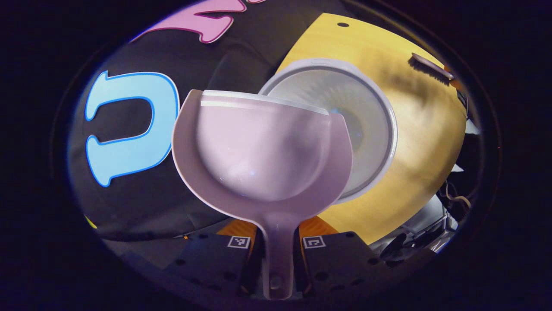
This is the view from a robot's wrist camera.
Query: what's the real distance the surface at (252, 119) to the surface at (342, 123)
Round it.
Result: 4 inches
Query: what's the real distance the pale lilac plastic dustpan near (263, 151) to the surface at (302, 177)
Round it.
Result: 2 inches
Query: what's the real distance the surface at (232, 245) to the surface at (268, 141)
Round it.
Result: 5 inches
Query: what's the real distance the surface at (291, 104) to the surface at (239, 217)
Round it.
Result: 6 inches
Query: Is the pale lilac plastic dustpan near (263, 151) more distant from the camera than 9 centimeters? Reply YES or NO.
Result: YES
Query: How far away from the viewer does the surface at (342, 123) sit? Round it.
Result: 6 inches
